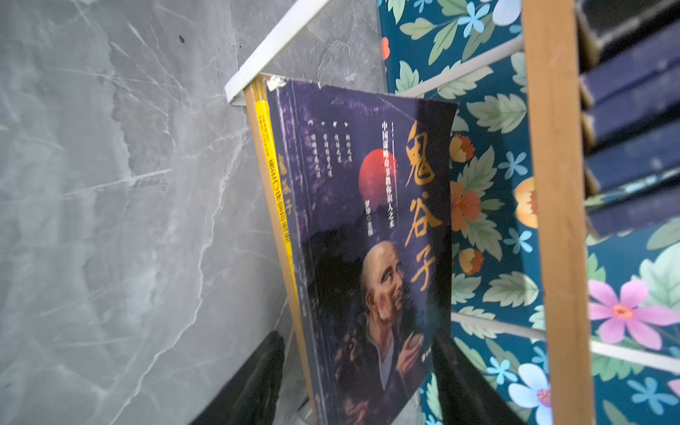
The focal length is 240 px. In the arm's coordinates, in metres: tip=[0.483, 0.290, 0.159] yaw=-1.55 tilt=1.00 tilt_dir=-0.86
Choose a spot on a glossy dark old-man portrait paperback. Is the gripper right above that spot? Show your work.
Glossy dark old-man portrait paperback: pixel (368, 221)
Spot straight below the gripper: (213, 288)
Error right in the picture ≈ 0.050 m
Error up in the picture ≈ 0.047 m
Picture right, in the arm's axes = (cos(yaw), sin(yaw)) = (cos(-1.55), sin(-1.55)) = (0.021, -1.000)
Picture up, in the arm's axes = (-sin(yaw), cos(yaw)) = (1.000, 0.021)
Move = error right * picture right + error up * picture up = 0.050 * (0.021, -1.000) + 0.047 * (1.000, 0.021) = (0.048, -0.049) m
Target = tip + move = (0.483, 0.290) + (0.048, -0.049) = (0.531, 0.241) m
Length of the move = sqrt(0.048^2 + (-0.049)^2) = 0.069 m
Lined up (within 0.02 m)? 0.069 >= 0.02, so no
